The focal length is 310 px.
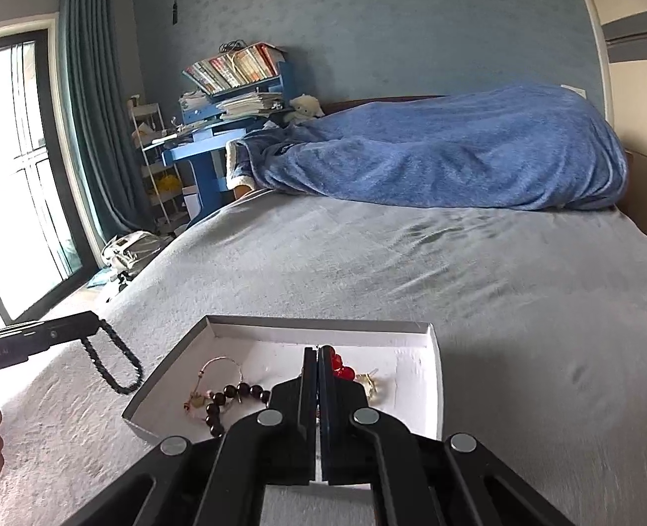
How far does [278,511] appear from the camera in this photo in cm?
18.0

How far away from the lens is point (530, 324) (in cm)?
33.0

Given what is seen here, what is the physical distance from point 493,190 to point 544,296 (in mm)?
494

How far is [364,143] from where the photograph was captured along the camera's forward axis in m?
1.00

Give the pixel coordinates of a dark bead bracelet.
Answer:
(231,399)

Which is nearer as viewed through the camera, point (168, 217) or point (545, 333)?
point (545, 333)

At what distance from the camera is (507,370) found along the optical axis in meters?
0.27

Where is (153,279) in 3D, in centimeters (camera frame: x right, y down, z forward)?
(-36.4, 3.2, 58.7)

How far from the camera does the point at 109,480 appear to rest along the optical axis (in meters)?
0.19

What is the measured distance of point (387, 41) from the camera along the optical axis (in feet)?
4.42

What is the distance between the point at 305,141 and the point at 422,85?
2.607 ft

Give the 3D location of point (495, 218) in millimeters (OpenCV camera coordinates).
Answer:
(434, -117, 681)

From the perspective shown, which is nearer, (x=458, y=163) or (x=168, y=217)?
(x=458, y=163)

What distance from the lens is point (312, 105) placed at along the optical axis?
155.3cm

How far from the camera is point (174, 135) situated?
1380 mm

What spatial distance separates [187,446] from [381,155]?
98.9cm

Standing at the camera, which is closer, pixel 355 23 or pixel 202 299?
pixel 202 299

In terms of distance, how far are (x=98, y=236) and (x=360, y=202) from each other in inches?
70.64
